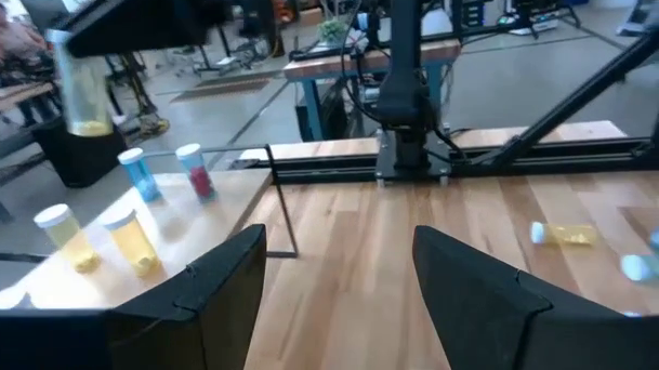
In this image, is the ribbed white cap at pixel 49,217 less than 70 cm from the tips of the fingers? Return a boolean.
true
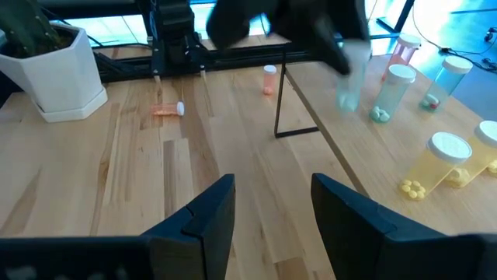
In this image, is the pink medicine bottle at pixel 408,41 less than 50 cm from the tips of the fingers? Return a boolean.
true
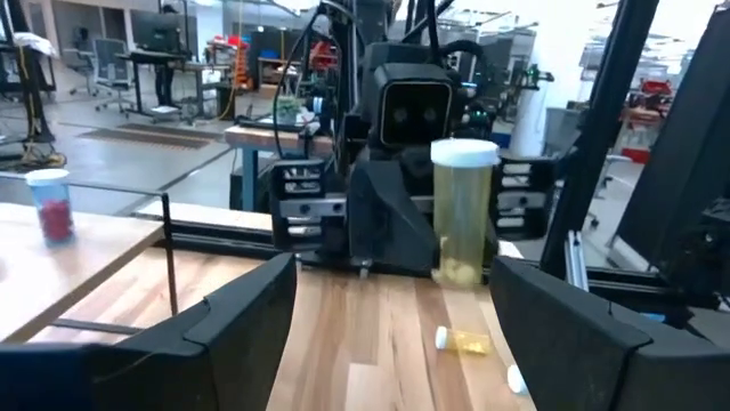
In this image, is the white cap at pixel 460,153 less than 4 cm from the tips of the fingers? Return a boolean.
false
